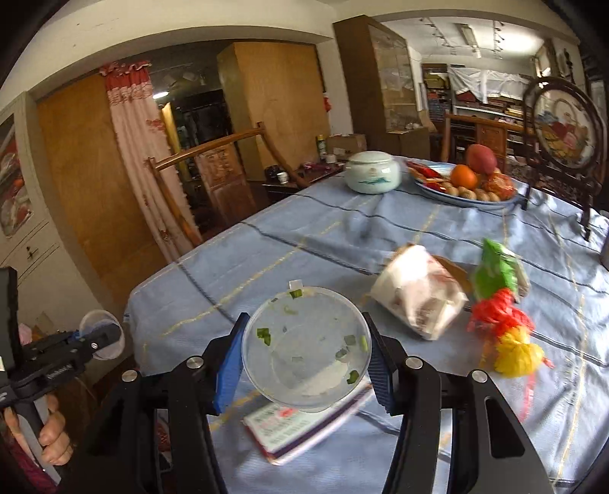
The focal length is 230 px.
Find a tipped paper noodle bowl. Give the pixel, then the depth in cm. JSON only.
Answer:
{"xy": [419, 300], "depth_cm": 21.2}

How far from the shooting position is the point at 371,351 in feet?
0.30

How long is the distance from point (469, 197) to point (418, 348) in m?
0.38

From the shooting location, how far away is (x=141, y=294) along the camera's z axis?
0.33 m

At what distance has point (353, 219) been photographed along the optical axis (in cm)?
43.0

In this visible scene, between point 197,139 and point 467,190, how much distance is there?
394.0 cm

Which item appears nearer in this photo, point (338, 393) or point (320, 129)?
point (338, 393)

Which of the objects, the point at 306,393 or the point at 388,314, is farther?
the point at 388,314

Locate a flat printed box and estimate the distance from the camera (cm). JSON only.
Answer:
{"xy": [305, 422], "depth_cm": 14.3}

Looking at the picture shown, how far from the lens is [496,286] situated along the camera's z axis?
18.9 centimetres

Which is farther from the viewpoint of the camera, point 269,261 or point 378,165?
point 378,165

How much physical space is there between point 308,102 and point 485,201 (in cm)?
233.0

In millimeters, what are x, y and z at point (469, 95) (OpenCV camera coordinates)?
(3271, -3281, 2948)

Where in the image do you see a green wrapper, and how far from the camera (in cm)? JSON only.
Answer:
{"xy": [499, 270], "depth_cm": 18.7}

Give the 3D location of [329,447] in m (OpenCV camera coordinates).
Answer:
(0.018, 0.148, 0.139)

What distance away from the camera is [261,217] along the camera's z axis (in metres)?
0.49

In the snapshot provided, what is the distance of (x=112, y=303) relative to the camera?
118.6 centimetres

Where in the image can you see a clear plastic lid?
(306, 346)

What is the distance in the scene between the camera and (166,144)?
1.31m

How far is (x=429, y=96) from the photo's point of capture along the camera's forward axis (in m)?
3.63

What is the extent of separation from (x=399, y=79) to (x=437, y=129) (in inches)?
62.18
